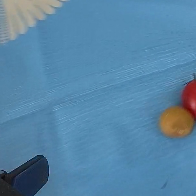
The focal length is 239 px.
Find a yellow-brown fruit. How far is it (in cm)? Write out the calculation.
Position in the image: (177, 122)
Endpoints: (158, 121), (194, 121)
Span in pixels = 194 - 158 = 36 px
Real span ≈ 3.0 cm
Depth = focal length × real span / span in pixels = 239 × 3.0 / 36 = 19.9 cm
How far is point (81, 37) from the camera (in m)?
0.256
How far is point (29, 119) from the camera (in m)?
0.217
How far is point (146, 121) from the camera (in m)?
0.210
